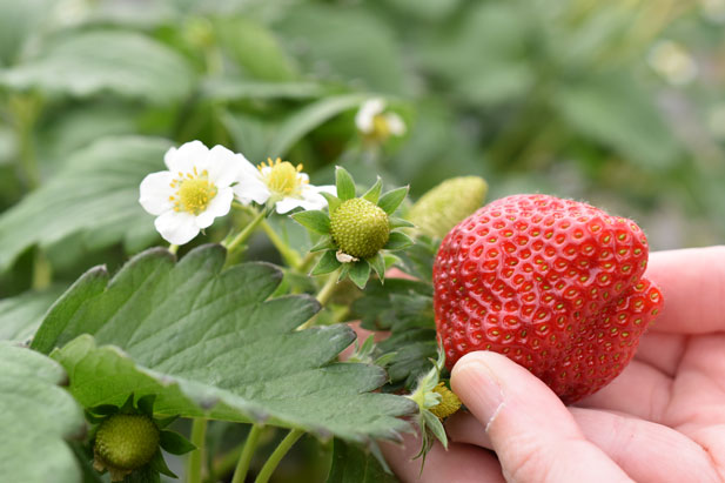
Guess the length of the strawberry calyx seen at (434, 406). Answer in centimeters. 2.7 cm end to end.
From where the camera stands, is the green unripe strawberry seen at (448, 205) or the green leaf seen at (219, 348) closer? Looks like the green leaf.
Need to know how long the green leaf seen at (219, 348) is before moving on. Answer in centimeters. It's 8.5 cm long.
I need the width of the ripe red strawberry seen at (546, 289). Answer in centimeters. It's about 5.3 cm across.
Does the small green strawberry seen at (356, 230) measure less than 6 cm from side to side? yes
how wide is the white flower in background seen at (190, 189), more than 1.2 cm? yes
